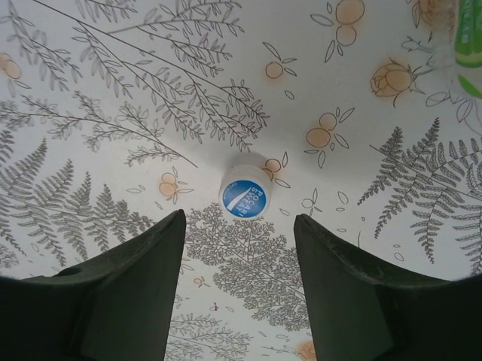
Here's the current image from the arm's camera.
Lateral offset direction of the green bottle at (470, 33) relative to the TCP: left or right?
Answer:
right
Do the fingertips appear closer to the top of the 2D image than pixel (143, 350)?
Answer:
yes
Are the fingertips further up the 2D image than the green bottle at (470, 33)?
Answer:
no
